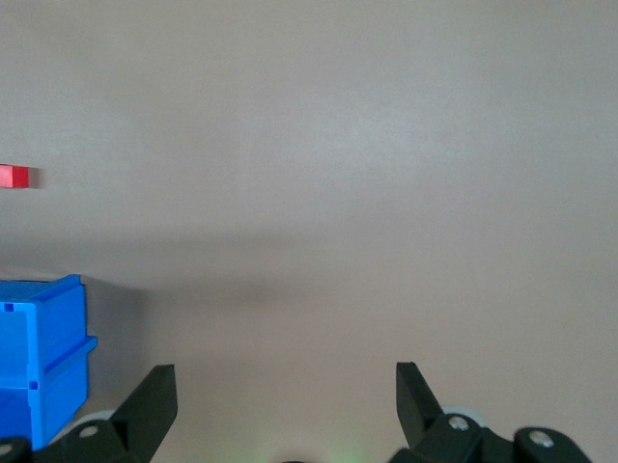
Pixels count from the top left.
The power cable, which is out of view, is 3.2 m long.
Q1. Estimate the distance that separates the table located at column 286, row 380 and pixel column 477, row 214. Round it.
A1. 46 cm

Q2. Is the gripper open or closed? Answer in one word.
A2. Open

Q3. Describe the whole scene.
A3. The view is of a plain, greyish-beige surface that is mostly empty. On the left side there is a blue plastic container, with a small red block above it in the image. Two black gripper fingers reach in from the bottom edge.

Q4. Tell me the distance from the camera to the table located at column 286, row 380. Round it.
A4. 70 cm

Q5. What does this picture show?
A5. A robot gripper's black fingers are seen over a plain pale surface with a blue plastic bin and a small red block at the left.

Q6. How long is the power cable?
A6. The power cable is 3.2 m long.

